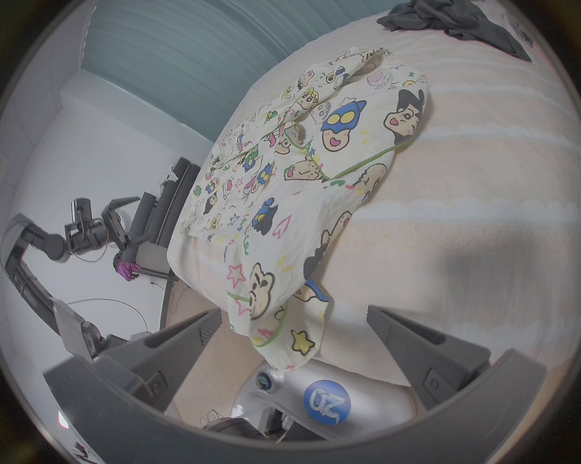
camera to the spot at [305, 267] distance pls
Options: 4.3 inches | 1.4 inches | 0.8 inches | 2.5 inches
4.3 inches
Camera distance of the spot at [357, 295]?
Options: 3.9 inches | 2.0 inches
3.9 inches
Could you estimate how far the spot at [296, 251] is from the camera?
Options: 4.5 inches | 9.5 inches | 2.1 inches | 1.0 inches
4.5 inches
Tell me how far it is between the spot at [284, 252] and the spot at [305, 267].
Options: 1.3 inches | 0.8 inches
0.8 inches
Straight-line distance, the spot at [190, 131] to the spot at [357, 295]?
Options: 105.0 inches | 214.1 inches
105.0 inches
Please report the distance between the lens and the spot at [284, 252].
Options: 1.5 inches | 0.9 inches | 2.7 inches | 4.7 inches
4.7 inches
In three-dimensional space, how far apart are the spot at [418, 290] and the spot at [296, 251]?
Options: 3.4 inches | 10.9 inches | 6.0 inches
3.4 inches
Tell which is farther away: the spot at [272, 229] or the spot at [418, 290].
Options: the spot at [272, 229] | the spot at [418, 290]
the spot at [272, 229]
